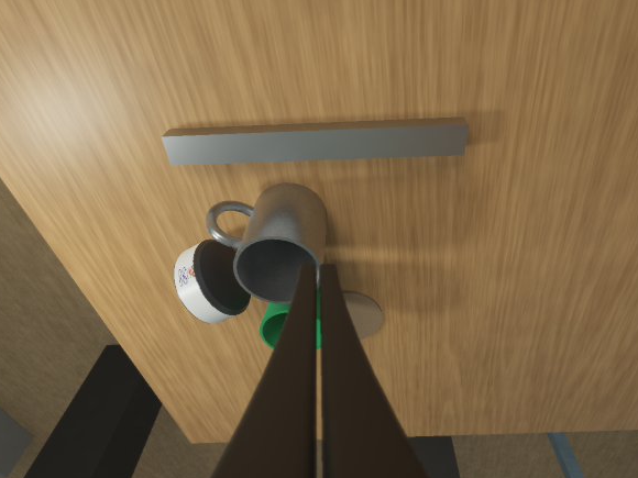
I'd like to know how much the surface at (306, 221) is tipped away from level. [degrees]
90

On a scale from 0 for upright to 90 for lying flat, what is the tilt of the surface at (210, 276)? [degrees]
0

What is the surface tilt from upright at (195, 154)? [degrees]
90

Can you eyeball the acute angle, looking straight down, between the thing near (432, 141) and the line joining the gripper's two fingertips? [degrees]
4

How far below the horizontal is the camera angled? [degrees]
54

